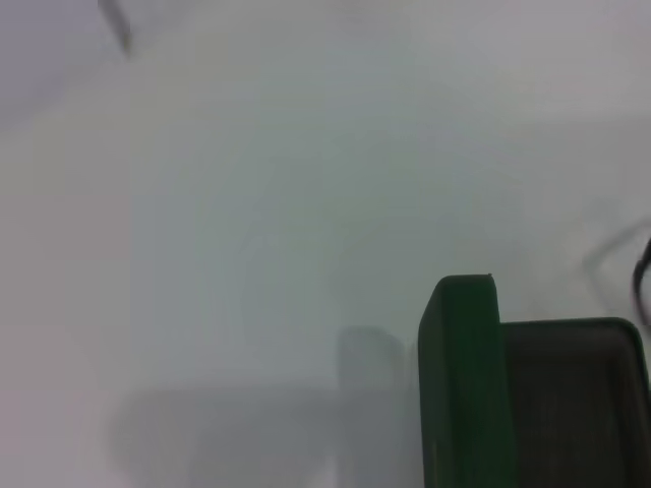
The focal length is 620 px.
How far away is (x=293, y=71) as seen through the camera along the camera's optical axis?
0.38 metres

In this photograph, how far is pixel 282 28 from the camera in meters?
0.39

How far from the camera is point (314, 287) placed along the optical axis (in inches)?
12.67

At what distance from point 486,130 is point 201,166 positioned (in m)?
0.16

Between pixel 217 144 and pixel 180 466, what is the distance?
0.583 feet

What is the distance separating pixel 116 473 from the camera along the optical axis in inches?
11.50

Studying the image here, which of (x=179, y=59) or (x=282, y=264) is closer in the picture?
(x=282, y=264)

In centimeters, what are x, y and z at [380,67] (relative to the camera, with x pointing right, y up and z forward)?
(3.7, 10.7, 36.9)

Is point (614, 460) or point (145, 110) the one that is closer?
point (614, 460)

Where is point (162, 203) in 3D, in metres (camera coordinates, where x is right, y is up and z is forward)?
(-0.089, 0.025, 0.353)

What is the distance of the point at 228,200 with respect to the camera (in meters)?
0.35

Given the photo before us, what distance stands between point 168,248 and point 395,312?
0.13m

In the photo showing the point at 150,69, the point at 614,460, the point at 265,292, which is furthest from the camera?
the point at 150,69

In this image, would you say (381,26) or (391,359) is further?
(381,26)

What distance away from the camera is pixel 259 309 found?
0.32 metres

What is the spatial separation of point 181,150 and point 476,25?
190 millimetres

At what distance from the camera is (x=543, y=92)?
0.35m

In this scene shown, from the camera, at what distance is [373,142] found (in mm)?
351

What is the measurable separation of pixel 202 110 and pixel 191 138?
0.02m

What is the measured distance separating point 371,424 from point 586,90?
0.22 m

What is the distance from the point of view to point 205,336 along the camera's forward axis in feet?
1.05

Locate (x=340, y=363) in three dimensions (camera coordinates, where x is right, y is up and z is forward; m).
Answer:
(0.010, -0.057, 0.301)

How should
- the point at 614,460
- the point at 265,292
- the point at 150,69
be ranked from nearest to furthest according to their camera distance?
the point at 614,460 < the point at 265,292 < the point at 150,69
